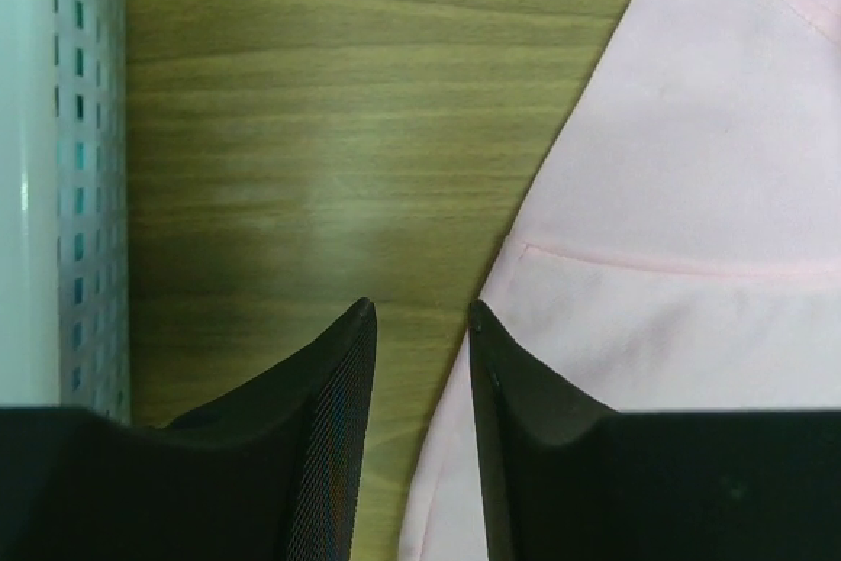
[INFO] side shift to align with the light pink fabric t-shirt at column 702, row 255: 96 millimeters to the right
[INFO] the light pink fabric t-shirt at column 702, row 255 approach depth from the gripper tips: 40 millimeters
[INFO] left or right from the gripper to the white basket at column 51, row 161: left
